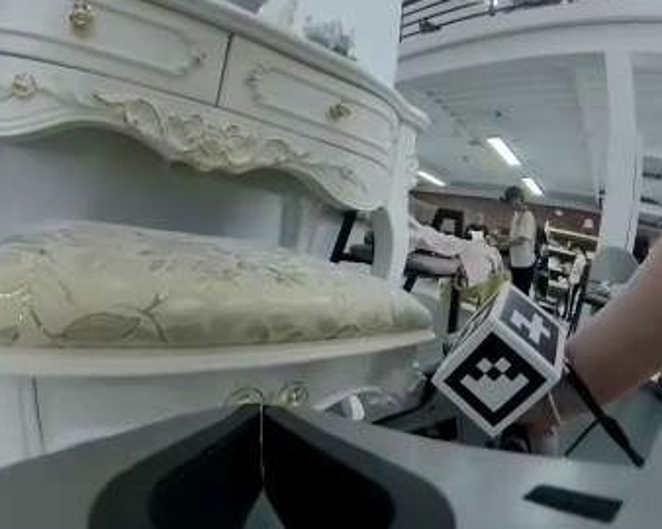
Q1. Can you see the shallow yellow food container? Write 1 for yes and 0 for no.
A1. 0

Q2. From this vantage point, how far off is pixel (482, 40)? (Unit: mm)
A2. 2526mm

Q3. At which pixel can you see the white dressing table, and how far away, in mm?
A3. (147, 34), 276mm

